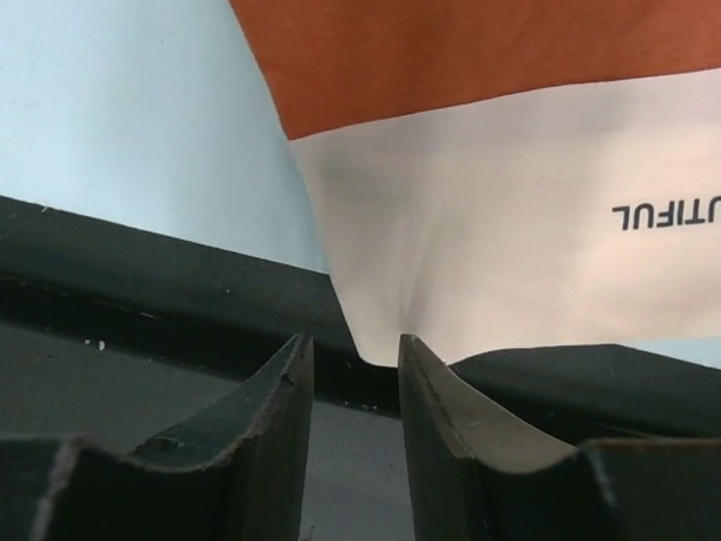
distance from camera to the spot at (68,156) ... 15 cm
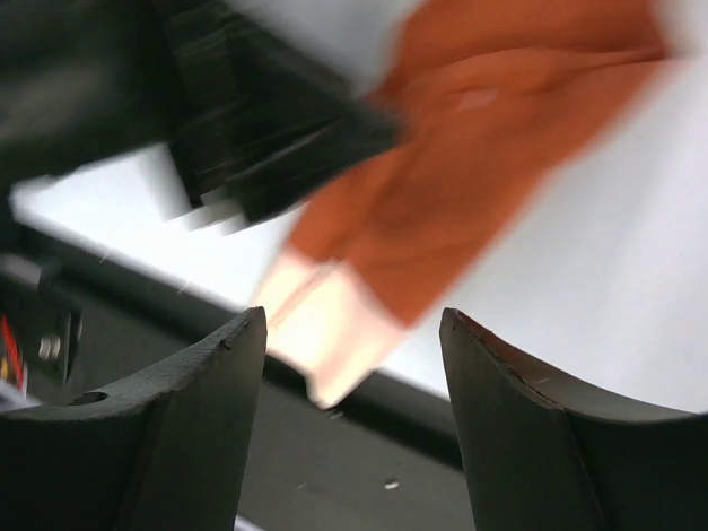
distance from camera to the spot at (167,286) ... 31 cm
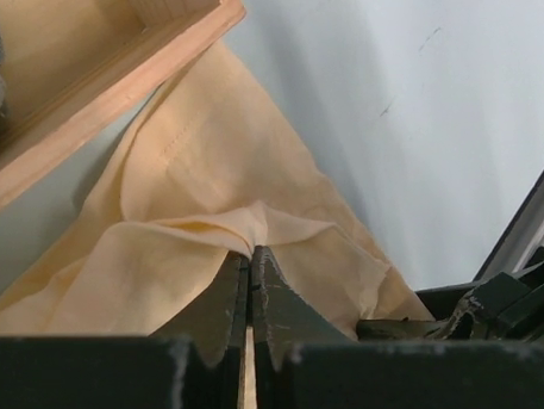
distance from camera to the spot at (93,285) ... 15 cm
